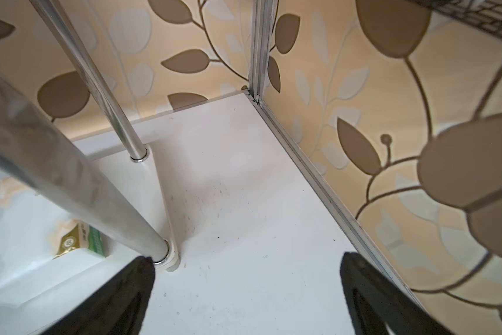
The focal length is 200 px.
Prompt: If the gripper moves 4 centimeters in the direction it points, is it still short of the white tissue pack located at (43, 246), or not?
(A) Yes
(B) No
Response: A

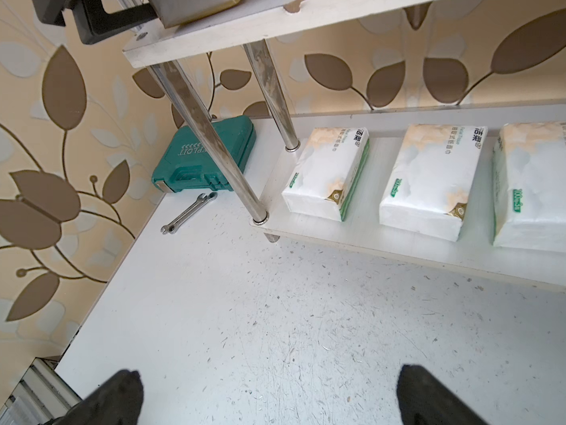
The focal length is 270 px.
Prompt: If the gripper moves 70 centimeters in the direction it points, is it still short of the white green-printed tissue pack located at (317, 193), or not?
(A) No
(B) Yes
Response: A

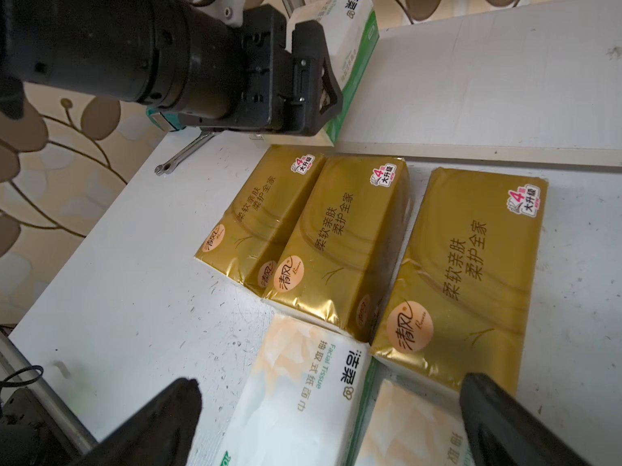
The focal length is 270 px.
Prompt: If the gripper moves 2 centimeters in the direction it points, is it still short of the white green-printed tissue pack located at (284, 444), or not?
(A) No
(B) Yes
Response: B

